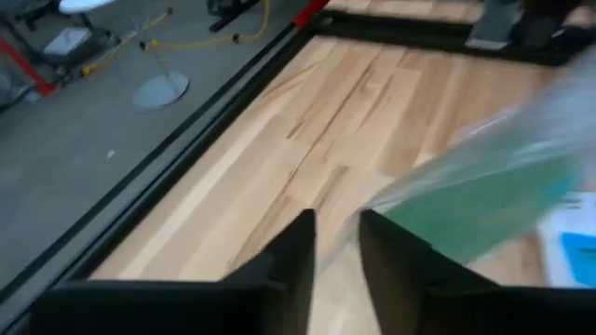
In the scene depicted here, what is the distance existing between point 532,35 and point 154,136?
1800mm

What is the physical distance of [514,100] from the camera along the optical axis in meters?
0.40

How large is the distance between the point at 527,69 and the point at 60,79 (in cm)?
303.7

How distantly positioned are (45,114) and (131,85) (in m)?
0.63

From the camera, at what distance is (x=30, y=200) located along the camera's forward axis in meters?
1.59

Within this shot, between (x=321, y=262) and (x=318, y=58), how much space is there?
385 millimetres

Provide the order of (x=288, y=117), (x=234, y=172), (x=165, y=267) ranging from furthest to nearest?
(x=288, y=117) > (x=234, y=172) > (x=165, y=267)

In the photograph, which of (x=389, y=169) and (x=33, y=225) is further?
(x=33, y=225)

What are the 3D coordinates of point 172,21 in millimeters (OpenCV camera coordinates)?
(-1198, -1390, 2793)

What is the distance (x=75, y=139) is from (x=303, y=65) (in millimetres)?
1957

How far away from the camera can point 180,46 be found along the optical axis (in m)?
2.45

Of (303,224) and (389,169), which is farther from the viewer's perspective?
(389,169)

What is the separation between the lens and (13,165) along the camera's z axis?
181.3cm

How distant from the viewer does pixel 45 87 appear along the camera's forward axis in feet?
7.72

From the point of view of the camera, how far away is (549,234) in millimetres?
252

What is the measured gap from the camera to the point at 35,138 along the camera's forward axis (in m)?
1.96

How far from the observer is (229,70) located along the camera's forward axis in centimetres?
208.8

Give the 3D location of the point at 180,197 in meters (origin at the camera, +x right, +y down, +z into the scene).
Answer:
(-0.157, 0.035, 0.390)

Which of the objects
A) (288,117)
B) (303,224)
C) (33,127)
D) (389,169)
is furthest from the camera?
(33,127)

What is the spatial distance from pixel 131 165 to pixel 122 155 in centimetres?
12.2

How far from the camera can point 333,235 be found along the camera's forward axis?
0.32m

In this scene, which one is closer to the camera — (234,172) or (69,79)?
(234,172)

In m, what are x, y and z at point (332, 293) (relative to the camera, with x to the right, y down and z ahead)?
(0.030, 0.117, 0.285)
